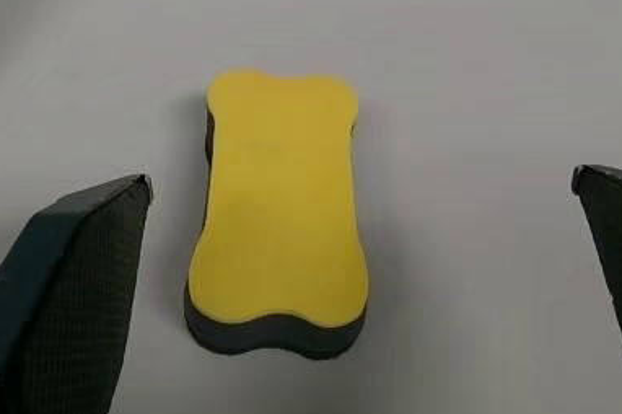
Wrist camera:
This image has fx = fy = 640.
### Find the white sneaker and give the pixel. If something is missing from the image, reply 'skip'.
skip

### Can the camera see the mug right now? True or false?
false

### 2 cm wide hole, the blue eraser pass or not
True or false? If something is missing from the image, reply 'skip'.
skip

